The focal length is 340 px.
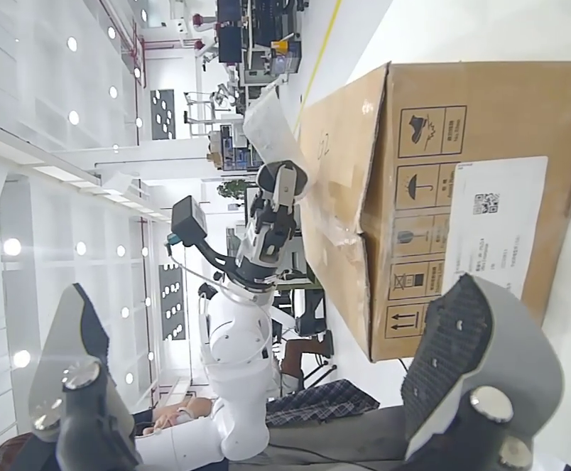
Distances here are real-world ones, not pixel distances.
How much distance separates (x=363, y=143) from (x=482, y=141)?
0.084 metres

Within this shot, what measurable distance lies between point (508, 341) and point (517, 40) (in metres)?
0.352

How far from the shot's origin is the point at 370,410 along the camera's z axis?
93.2 centimetres

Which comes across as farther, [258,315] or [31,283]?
[31,283]

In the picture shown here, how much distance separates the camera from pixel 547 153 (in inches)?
10.14

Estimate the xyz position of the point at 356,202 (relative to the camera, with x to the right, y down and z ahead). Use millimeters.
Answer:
(56, -26, 288)

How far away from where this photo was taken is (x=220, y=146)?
585.7 centimetres

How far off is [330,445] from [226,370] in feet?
1.819

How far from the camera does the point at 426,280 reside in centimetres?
28.4

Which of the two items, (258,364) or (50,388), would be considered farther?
(258,364)

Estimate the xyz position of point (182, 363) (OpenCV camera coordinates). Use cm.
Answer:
(-208.4, 255.0, 640.8)

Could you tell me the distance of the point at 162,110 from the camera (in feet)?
21.787

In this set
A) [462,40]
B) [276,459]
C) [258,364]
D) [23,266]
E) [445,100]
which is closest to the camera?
[445,100]

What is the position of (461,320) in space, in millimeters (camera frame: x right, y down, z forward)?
(43, 21, 83)

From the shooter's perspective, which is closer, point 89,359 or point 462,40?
point 89,359

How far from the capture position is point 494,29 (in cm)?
34.3

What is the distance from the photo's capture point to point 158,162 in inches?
240.06

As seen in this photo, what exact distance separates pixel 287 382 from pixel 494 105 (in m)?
3.708

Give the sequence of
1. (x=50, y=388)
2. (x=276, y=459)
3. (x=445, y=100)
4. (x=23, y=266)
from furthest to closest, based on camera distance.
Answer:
(x=23, y=266) → (x=276, y=459) → (x=445, y=100) → (x=50, y=388)

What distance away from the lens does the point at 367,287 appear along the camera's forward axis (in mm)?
287

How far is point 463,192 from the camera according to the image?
263 mm

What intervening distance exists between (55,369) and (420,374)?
98mm

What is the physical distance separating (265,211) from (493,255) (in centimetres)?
23.0
